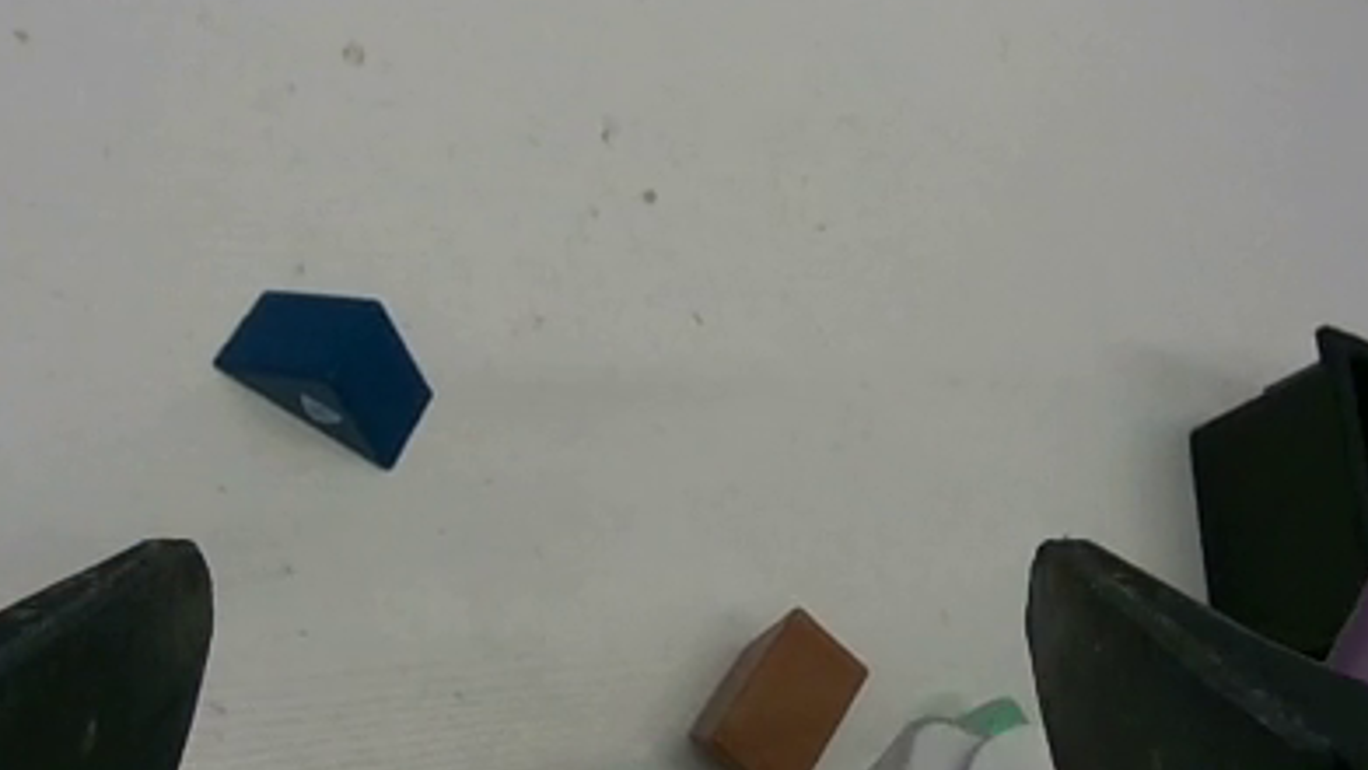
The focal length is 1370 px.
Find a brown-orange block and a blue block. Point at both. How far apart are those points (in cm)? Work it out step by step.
Brown-orange block: pixel (785, 694), depth ~ 39.1 cm
Blue block: pixel (320, 355), depth ~ 36.6 cm
Difference across the image ~ 15.9 cm
Depth difference = 39.1 - 36.6 = 2.5 cm
Total distance = sqrt(difference across the image**2 + depth difference**2) = sqrt(15.9**2 + 2.5**2) = 16.1 cm
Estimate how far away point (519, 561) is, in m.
0.395
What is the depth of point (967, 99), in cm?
57.6
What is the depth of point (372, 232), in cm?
41.5
